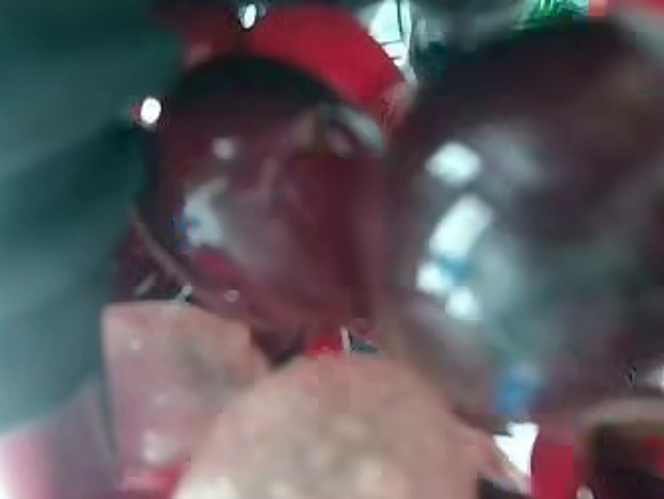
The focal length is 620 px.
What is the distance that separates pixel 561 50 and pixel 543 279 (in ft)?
0.057

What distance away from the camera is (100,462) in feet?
0.198

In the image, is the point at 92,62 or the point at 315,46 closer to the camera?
the point at 92,62

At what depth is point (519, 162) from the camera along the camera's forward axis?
2.05 inches

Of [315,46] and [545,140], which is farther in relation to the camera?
[315,46]

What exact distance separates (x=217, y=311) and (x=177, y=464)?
0.017 meters

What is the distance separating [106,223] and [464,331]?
32mm

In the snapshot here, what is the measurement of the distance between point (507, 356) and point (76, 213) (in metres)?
0.037

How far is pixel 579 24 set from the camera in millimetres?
57

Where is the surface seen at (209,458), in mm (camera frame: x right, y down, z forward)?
(-12, 20, 58)

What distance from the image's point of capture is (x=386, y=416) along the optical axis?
5.9 centimetres

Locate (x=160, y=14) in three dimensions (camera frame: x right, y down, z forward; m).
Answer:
(-0.018, -0.024, 0.067)

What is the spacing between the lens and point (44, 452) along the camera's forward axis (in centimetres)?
5.5

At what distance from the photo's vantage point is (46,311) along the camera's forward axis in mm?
49

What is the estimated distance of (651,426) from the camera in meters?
0.066

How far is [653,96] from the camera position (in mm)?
53

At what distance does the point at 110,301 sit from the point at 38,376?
0.020m

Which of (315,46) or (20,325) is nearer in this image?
(20,325)

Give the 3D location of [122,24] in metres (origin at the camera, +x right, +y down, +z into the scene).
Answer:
(-0.016, -0.017, 0.049)

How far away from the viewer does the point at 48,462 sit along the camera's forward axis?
0.056 m
